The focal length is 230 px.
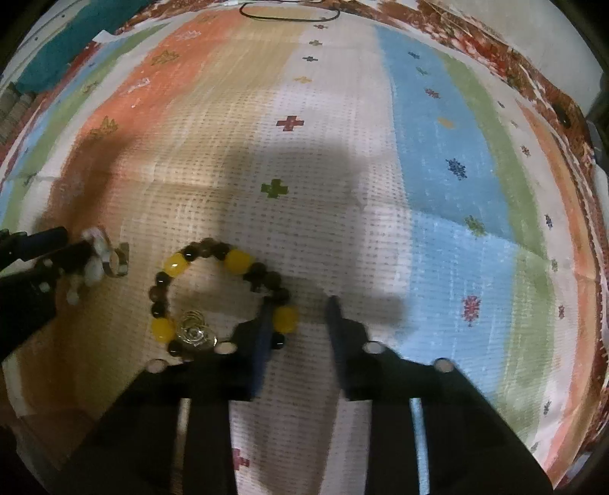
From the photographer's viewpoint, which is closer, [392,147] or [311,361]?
[311,361]

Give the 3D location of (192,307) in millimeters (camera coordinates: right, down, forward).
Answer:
(-61, 32, 116)

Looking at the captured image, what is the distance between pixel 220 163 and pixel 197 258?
65mm

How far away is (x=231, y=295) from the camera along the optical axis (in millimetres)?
119

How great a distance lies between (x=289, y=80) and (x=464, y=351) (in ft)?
0.84

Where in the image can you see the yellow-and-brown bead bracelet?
(172, 264)

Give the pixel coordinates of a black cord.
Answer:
(289,13)

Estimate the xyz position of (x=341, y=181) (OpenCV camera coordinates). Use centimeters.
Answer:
(2.4, -4.3, 14.2)

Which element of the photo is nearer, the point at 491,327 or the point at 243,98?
the point at 491,327

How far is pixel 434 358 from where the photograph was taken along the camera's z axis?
116 millimetres

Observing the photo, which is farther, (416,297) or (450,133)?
(450,133)

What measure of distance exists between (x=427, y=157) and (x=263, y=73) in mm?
165

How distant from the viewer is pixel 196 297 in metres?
0.12

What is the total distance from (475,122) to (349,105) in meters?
0.17

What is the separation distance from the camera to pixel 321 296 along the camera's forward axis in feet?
0.40

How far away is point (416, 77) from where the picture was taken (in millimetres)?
202

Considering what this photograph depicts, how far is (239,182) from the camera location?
138 mm

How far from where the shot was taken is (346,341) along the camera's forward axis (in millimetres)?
85

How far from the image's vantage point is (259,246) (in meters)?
0.13
